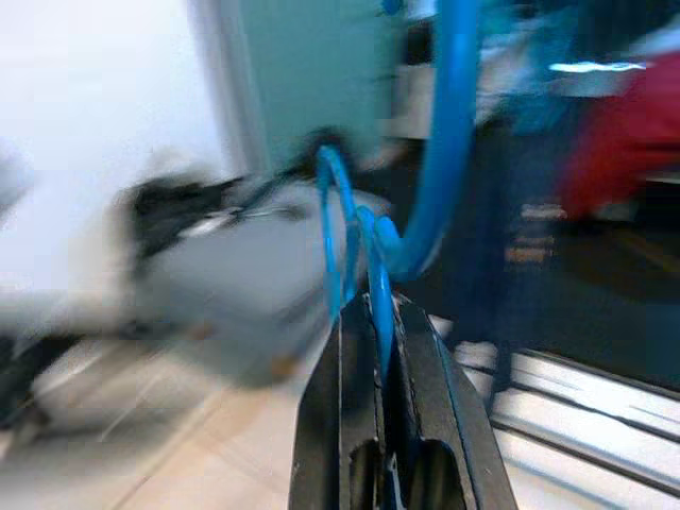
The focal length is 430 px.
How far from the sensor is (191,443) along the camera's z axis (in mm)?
959

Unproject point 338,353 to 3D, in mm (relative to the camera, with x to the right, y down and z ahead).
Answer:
(0, 19, 79)

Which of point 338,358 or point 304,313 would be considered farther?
point 304,313

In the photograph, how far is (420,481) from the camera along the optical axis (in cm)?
6.6

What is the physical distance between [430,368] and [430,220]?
0.087ft

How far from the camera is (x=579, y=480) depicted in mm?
842

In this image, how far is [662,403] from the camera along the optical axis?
934mm

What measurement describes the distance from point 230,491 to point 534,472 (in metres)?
0.62

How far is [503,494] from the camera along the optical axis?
2.44 inches

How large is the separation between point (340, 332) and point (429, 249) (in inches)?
0.91

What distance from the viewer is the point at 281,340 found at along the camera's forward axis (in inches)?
37.20

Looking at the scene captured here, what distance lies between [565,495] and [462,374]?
3.173 feet

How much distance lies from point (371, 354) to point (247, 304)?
0.83 meters

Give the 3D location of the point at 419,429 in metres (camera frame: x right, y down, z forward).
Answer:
(0.012, 0.028, 0.066)

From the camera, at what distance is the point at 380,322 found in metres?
0.09

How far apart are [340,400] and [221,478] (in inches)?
38.91

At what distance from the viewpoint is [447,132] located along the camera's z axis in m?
0.07

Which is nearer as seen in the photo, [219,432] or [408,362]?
[408,362]

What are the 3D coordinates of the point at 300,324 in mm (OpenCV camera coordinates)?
(-86, 166, 938)

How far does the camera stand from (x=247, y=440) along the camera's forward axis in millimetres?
961
